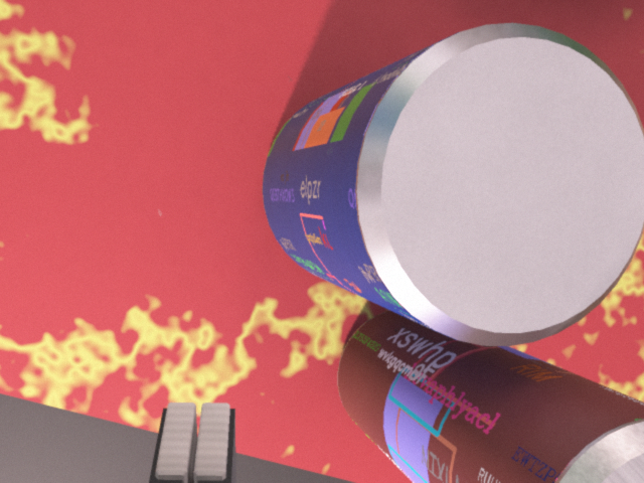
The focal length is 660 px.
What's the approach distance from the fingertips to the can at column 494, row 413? Roughly 3.8 cm.
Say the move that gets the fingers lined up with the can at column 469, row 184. Right by 5.6 cm / up by 3.0 cm.
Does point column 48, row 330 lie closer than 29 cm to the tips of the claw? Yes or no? Yes.
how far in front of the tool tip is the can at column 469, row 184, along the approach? Roughly 4.9 cm.
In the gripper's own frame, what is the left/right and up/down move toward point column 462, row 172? Right by 5.4 cm / up by 3.3 cm.
